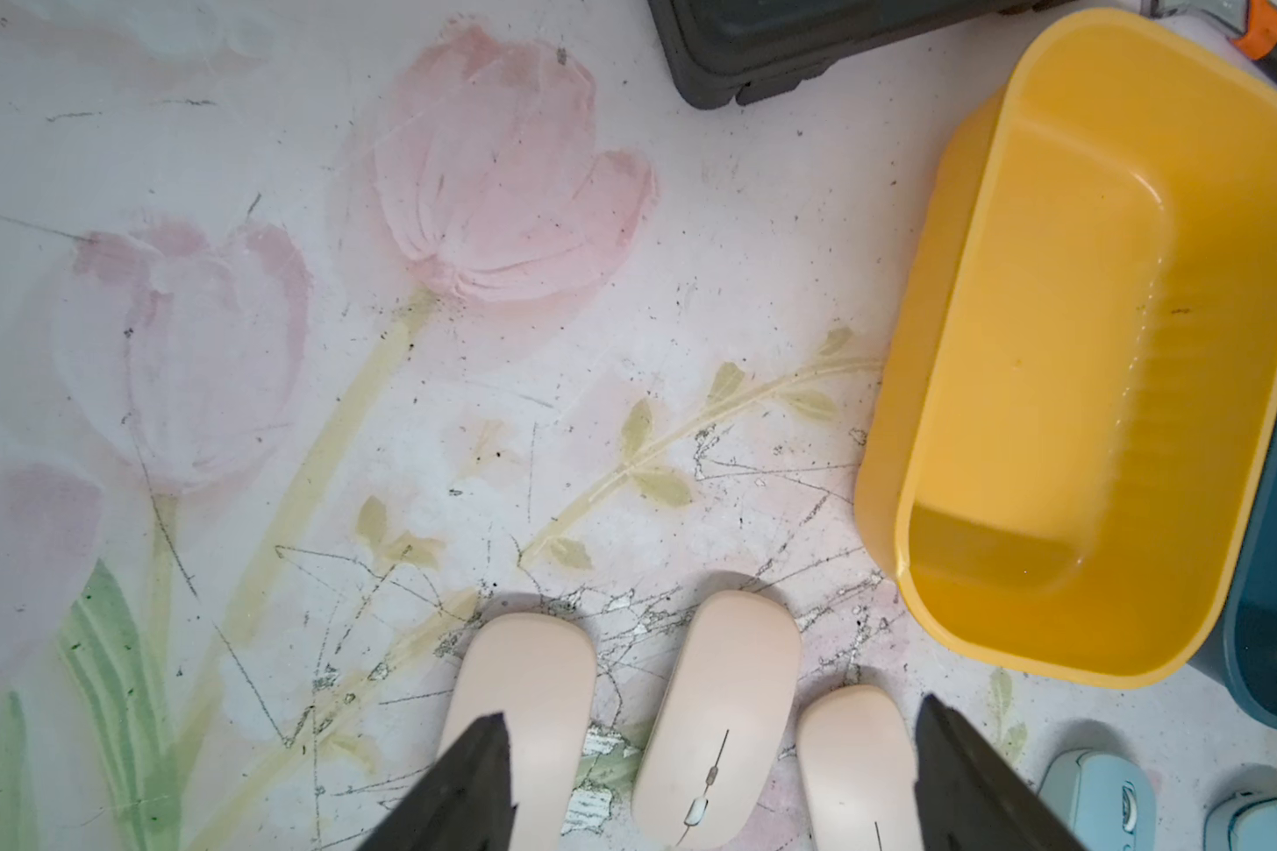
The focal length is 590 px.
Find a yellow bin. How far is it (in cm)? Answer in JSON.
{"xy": [1094, 337], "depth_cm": 30.5}
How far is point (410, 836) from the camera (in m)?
0.070
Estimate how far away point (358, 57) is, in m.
0.232
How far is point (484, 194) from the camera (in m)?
0.244
